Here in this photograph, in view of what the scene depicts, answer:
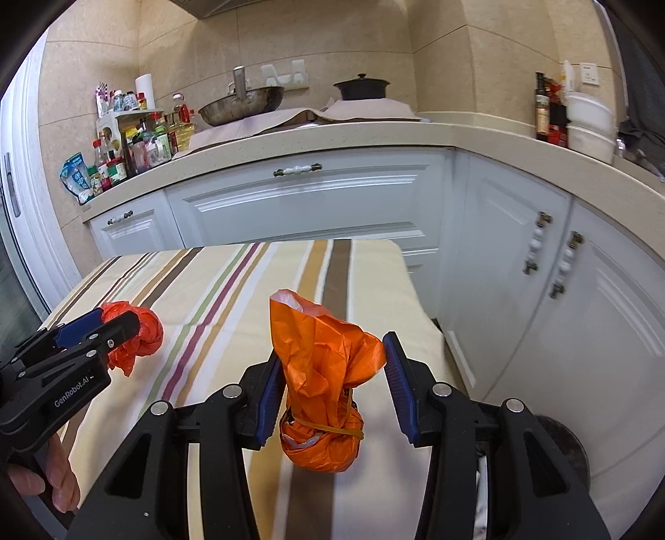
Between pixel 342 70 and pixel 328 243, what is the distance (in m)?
0.96

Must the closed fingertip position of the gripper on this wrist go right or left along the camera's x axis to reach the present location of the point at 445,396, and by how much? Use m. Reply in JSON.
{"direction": "right", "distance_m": 0.034}

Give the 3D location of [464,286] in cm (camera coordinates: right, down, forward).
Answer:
(36.6, 2.0, 66.4)

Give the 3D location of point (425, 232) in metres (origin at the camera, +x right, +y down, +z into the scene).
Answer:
(0.263, -0.138, 0.713)

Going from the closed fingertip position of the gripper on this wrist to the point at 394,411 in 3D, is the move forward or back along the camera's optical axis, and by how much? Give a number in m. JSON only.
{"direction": "forward", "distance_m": 0.038}

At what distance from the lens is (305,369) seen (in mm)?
85

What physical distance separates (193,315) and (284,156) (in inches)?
17.39

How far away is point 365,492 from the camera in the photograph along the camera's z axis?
12.0 centimetres

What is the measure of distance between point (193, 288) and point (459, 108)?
2.921ft

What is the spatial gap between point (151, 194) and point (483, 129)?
2.765 feet

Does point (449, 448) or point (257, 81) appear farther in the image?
point (257, 81)

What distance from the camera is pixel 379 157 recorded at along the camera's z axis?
1.885ft

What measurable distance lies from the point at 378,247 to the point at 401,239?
37.4 centimetres

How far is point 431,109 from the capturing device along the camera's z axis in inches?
32.27

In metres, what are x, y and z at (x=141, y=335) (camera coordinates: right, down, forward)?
(-0.143, 0.041, 0.145)

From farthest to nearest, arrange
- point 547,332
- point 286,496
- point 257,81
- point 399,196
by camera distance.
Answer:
point 257,81
point 399,196
point 547,332
point 286,496

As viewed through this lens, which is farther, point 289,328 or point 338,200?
point 338,200

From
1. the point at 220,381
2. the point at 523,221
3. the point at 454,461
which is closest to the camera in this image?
the point at 454,461

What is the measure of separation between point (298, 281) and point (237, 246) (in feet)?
0.59

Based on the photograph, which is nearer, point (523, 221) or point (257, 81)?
point (523, 221)

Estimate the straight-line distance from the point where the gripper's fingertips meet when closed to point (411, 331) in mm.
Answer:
127

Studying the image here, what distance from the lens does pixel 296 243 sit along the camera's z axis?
412 mm

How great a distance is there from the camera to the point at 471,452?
0.155 ft

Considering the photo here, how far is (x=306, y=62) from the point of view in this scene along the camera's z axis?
0.80 metres

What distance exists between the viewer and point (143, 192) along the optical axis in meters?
0.54

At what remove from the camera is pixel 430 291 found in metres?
0.84

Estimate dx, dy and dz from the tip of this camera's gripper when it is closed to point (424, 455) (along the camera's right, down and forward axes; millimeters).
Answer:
(59, 83, 6)
